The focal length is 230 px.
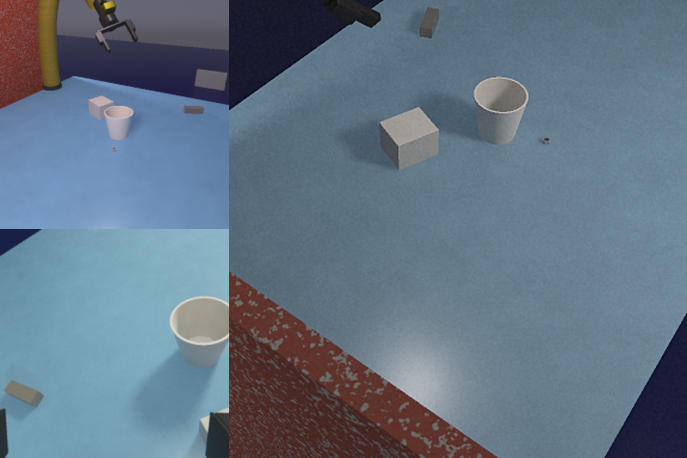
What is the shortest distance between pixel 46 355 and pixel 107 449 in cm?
22.6

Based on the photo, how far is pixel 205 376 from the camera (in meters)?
0.357

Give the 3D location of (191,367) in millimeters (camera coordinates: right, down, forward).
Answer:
(124, 39, 372)

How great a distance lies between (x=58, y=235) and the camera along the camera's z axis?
2.507 ft

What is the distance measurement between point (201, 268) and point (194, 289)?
65mm

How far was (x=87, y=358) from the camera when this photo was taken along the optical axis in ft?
1.437

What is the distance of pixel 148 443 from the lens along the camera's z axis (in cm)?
32.3

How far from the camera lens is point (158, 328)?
435 millimetres

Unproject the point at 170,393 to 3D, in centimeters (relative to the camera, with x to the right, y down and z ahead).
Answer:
(8.6, 7.6, 35.6)

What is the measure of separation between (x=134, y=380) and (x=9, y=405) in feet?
0.756

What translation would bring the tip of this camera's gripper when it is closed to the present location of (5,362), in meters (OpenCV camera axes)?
(-0.225, -0.002, 0.379)

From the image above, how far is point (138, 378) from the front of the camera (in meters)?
0.385

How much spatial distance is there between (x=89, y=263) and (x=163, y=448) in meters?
0.487

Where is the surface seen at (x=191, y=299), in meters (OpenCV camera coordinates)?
(0.115, -0.065, 0.347)

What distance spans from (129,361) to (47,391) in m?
0.157

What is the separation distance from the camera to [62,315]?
0.528m

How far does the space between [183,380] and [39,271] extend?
0.513m

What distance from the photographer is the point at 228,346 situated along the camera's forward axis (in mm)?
376

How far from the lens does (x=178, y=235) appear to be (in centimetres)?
59.1
